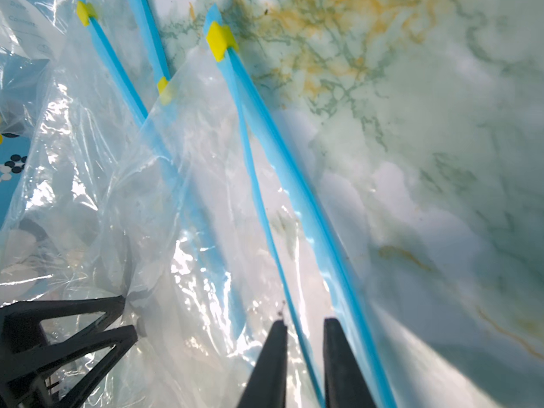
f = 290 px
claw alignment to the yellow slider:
4 cm left, 8 cm up.
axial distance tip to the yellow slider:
8 cm.
